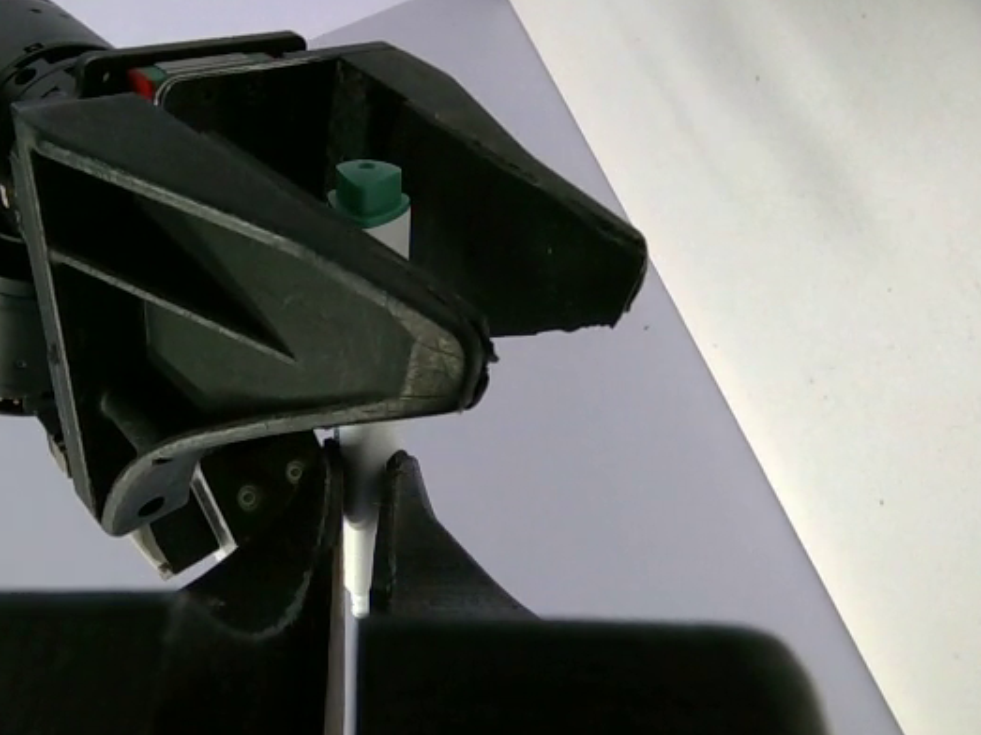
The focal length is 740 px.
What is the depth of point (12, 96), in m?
0.175
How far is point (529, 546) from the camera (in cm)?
60.6
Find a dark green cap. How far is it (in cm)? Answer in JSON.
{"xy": [366, 194], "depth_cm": 10.9}
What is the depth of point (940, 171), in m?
0.296
